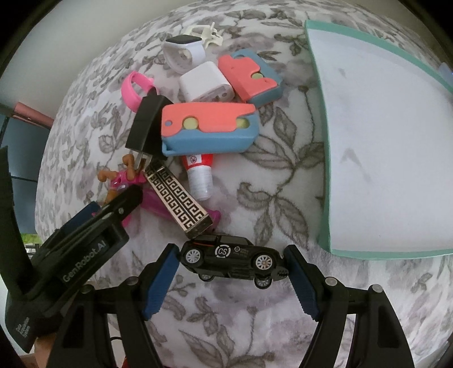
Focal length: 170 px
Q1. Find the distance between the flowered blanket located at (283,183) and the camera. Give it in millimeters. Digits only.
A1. 127

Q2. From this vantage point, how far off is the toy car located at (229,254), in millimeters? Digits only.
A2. 101

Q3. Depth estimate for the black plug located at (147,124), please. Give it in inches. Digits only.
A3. 5

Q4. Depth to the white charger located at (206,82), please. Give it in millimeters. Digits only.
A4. 126

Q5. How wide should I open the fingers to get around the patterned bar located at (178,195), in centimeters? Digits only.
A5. 2

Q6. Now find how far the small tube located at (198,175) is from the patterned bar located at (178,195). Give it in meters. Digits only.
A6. 0.02

